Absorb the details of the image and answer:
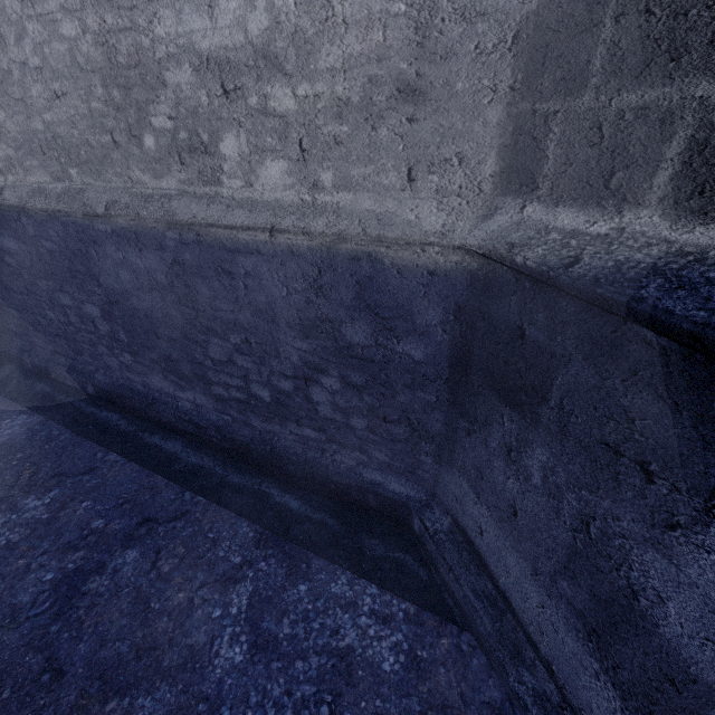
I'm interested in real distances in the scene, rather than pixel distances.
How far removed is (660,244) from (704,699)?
4.66ft

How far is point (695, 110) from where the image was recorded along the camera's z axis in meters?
0.96

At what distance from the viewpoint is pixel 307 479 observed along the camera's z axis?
10.7 ft

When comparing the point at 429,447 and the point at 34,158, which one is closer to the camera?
the point at 429,447

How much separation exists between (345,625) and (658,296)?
2691 millimetres

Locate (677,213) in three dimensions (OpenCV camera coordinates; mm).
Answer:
(927, -416, 1035)

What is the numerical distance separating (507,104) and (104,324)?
390 centimetres

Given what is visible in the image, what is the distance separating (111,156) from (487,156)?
2.72 metres

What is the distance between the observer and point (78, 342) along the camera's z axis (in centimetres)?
412

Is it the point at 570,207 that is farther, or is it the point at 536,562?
the point at 536,562

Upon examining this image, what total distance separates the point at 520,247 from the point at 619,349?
1.77 feet

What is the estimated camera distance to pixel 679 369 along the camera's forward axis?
3.27ft

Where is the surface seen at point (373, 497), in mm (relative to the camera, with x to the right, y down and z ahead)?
(135, 1173, 2990)

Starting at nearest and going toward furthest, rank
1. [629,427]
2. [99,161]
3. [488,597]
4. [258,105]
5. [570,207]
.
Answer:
[629,427] < [570,207] < [258,105] < [488,597] < [99,161]

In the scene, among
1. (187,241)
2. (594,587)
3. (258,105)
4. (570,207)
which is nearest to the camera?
(570,207)

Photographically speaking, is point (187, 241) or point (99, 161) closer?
point (187, 241)

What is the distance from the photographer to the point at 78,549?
2.96 metres

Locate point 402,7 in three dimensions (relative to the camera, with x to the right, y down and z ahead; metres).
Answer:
(0.19, -1.48, 1.51)

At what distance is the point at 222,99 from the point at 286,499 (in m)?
3.07

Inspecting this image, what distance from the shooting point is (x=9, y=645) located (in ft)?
7.88

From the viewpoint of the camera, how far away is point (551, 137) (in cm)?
137

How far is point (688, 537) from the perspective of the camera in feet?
3.46

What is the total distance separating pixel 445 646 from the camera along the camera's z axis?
2.39m
